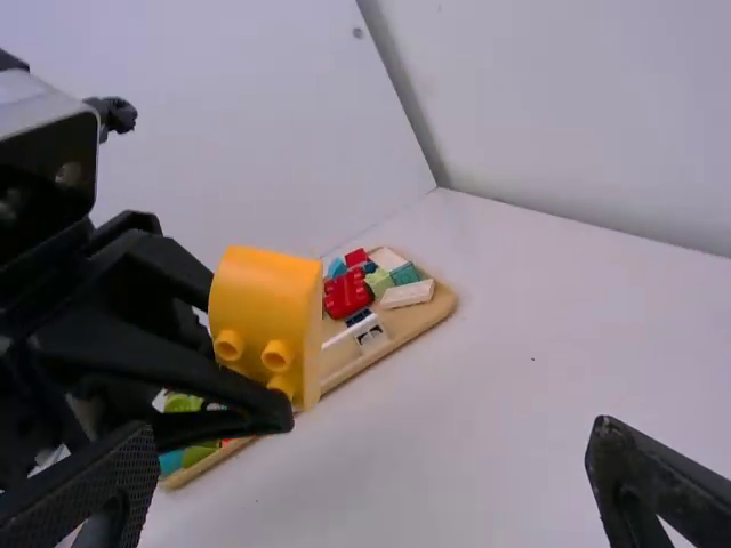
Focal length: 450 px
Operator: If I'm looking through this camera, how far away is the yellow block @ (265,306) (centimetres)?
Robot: 13.6
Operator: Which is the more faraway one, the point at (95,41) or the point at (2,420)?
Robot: point at (95,41)
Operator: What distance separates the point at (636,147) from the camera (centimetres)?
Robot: 42.9
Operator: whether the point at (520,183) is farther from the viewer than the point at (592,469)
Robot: Yes.
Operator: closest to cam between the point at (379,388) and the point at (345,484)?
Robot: point at (345,484)
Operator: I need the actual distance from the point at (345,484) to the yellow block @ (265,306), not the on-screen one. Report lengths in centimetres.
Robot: 26.7
